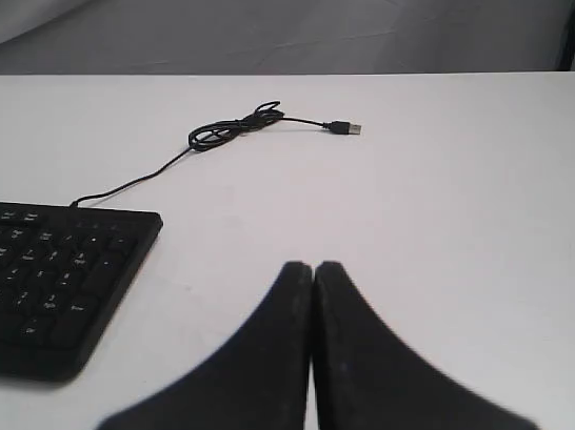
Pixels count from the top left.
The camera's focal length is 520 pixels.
How far do the fingertips need to slide left or right to match up with the keyboard at [55, 287]?
a) 16.3 cm to the right
b) 16.3 cm to the left
Answer: b
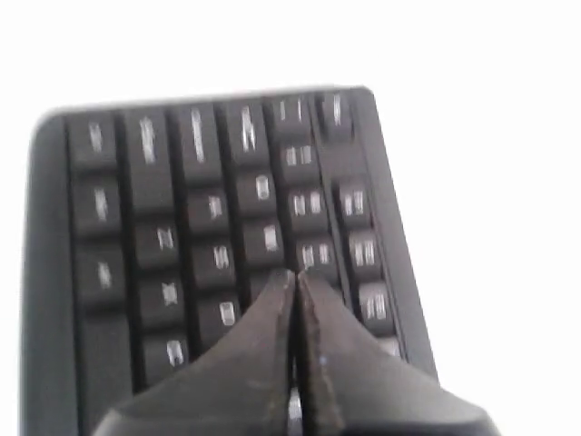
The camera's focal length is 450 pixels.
How far do the fingertips need to slide left or right to match up with the keyboard at [163, 200]?
a) 4.8 cm to the left
b) 4.8 cm to the right
Answer: a
